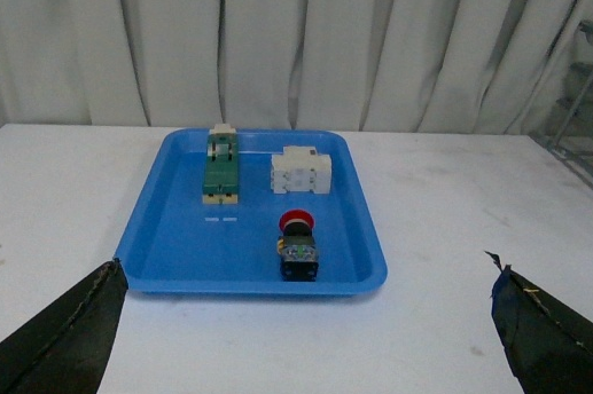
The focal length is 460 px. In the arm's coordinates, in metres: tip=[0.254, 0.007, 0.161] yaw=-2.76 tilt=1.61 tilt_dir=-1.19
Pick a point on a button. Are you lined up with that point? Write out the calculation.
Button: pixel (296, 244)
Spot straight below the gripper: below the image
Offset right in the image ≈ 0.032 m
Offset up in the image ≈ 0.295 m
Image right, in the arm's axes = (cos(yaw), sin(yaw)) = (cos(-2.76), sin(-2.76)) = (-0.928, -0.372)
Image up, in the arm's axes = (-sin(yaw), cos(yaw)) = (0.372, -0.928)
Move = offset right × image right + offset up × image up = 0.032 × (-0.928, -0.372) + 0.295 × (0.372, -0.928) = (0.080, -0.286) m
Goal = tip + move = (0.254, 0.007) + (0.080, -0.286) = (0.334, -0.279) m
Distance to move = √(0.080² + (-0.286)²) = 0.297 m
Lined up (within 0.02 m)? 0.297 ≥ 0.02, so no
